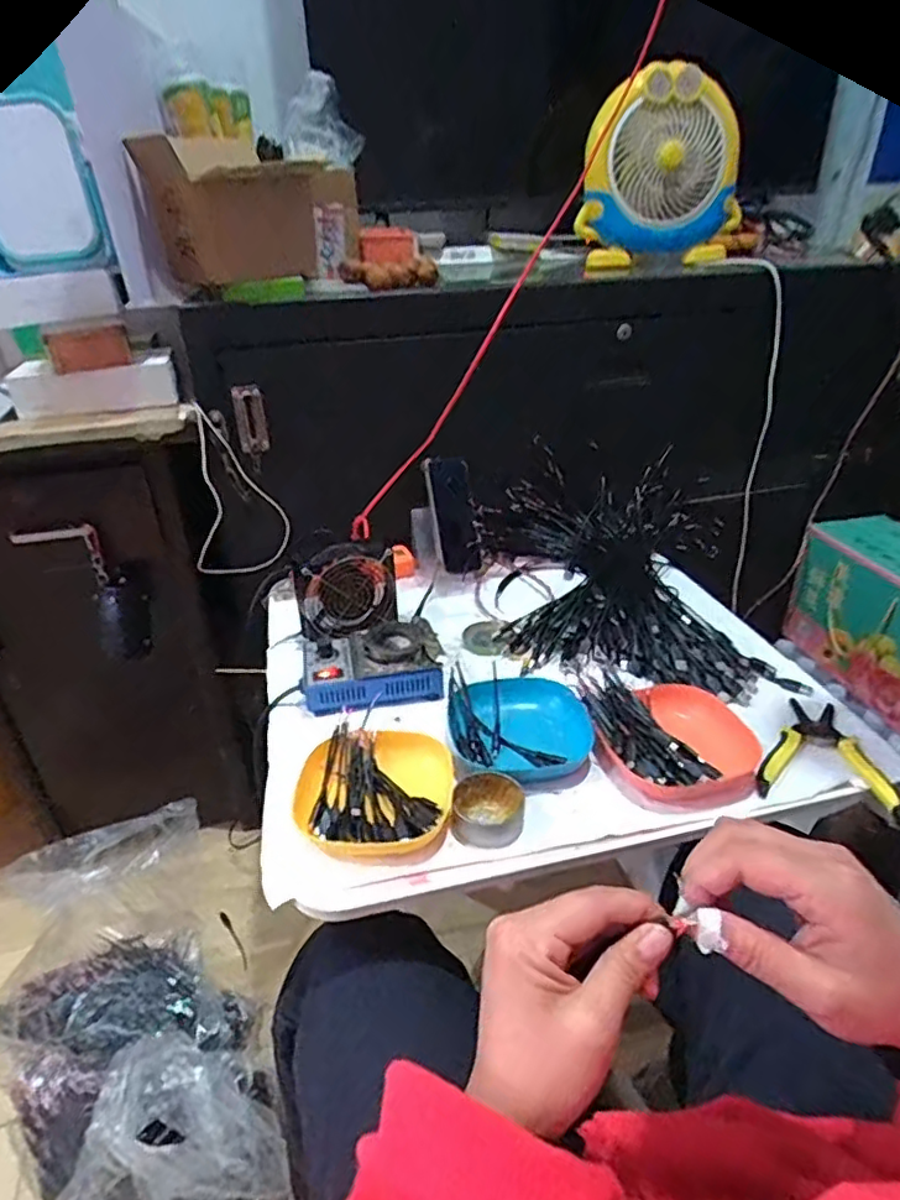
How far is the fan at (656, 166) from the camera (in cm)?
103.0
